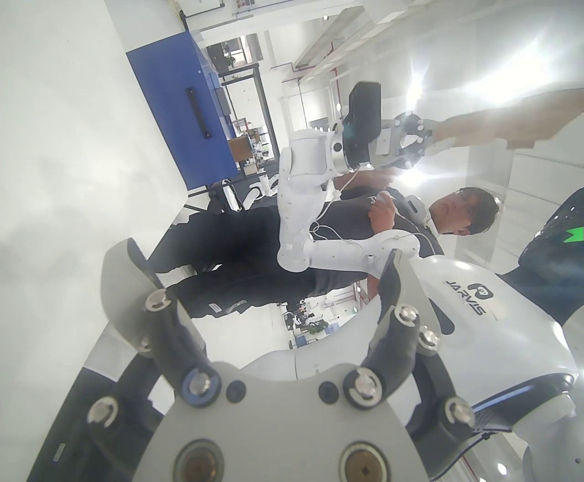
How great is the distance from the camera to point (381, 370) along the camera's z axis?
6.4 cm

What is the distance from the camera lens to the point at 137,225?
0.356m

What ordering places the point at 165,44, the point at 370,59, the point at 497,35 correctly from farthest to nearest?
the point at 370,59
the point at 497,35
the point at 165,44

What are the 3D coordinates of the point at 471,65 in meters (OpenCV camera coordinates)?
(3.437, -3.224, 3.623)

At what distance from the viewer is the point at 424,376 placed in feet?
0.235

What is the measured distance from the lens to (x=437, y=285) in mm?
363

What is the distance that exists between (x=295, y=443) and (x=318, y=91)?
8.467m

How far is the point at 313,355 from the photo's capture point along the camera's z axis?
42.2cm

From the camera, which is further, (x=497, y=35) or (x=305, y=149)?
(x=497, y=35)

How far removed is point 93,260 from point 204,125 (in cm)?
53.2

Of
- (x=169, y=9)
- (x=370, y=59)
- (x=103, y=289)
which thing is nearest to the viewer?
(x=103, y=289)

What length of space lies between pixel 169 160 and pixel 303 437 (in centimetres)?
65.4

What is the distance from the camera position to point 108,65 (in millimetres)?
390

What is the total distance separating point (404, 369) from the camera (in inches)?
2.57

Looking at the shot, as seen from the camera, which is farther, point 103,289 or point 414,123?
point 414,123

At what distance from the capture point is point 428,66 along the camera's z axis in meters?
4.317

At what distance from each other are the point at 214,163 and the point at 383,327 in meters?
0.732

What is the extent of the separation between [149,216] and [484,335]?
0.572 m

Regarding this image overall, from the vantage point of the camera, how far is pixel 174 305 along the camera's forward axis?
81mm

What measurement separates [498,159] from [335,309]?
16.377 feet

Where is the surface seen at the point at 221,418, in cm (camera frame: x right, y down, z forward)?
(-1.5, 4.4, 5.2)

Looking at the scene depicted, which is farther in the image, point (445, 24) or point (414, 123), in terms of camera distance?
point (445, 24)

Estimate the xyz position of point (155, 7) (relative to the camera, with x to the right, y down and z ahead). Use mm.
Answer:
(-1920, -3462, 2910)
